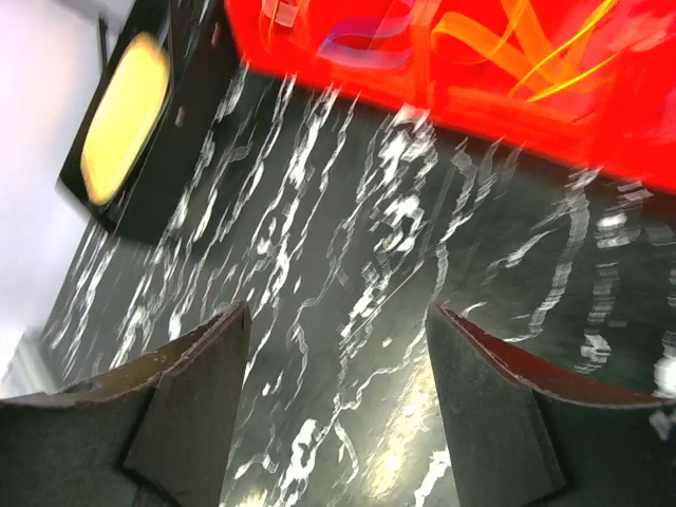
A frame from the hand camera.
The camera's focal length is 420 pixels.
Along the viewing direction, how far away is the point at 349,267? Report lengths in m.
0.340 m
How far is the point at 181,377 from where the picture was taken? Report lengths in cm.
8.5 cm
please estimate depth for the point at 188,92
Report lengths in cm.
43.5 cm
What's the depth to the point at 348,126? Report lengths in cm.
37.5 cm
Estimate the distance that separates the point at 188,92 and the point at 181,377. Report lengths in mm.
423 mm
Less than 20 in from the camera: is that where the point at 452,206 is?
yes
